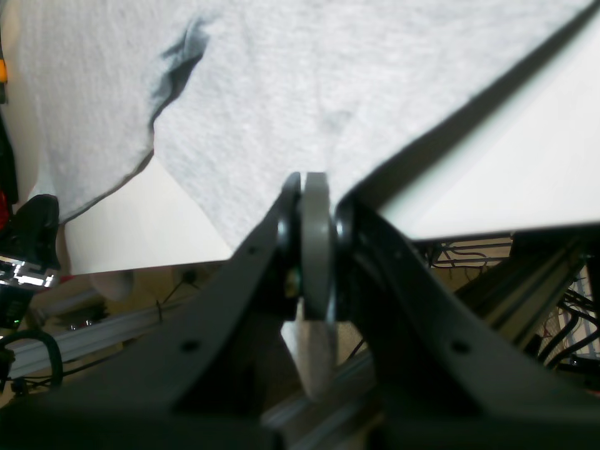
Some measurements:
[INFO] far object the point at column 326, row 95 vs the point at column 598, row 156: point at column 326, row 95
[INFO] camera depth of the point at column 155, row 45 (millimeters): 199
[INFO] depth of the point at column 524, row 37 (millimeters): 76
